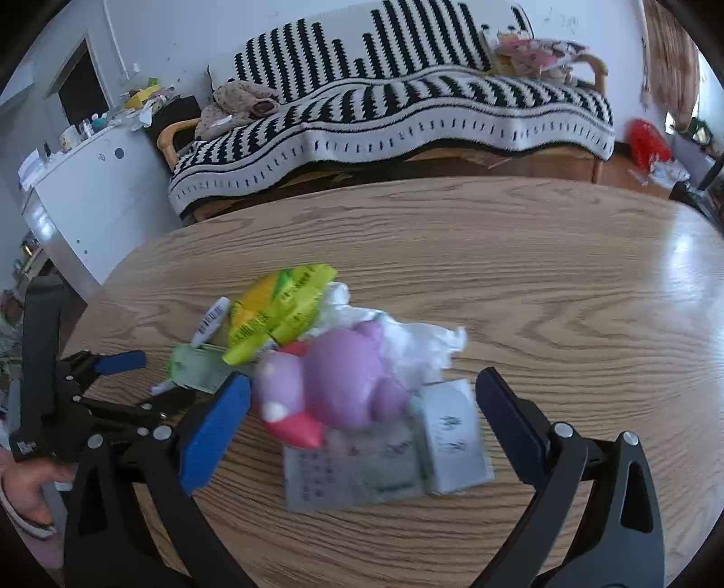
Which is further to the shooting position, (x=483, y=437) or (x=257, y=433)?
(x=257, y=433)

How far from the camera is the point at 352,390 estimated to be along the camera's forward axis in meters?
0.116

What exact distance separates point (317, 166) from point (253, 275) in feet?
2.037

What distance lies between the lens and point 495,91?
1.874 ft

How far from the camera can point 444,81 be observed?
0.648 m

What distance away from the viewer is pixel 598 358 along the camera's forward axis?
0.423 feet

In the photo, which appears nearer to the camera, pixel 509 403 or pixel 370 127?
pixel 509 403

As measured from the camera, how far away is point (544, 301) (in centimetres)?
16.8

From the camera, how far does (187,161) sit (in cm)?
78.8

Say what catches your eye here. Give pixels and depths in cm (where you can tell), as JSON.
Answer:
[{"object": "white cabinet", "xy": [91, 199]}, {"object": "flattened grey box", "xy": [390, 457], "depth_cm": 12.0}, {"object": "black-and-white striped blanket", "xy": [407, 104], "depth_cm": 63.2}]

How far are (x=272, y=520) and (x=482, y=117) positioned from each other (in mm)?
897

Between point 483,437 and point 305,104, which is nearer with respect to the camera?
point 483,437

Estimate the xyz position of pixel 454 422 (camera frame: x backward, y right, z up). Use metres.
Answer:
(-0.121, 0.044, -0.061)

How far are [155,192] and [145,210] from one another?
131 mm

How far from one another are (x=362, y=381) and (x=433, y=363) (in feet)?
0.151

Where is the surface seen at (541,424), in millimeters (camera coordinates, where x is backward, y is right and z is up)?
(-68, 56, -40)

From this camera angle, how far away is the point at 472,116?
61.7 centimetres

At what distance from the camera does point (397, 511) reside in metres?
0.110
